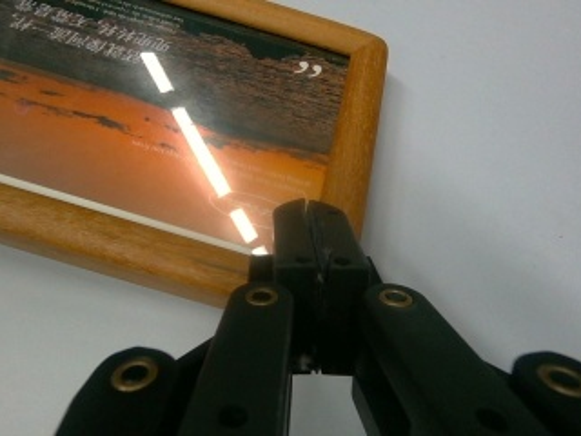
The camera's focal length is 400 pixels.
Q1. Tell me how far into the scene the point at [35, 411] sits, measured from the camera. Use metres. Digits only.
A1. 0.119

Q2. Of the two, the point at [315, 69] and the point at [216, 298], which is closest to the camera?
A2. point at [216, 298]

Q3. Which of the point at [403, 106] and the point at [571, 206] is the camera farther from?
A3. point at [403, 106]

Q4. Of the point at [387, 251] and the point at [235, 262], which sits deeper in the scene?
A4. point at [387, 251]

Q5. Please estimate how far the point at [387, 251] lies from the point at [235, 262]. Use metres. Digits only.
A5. 0.060

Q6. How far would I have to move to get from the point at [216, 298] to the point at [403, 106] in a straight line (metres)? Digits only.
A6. 0.118

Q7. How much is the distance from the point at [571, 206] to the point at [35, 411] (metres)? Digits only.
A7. 0.193

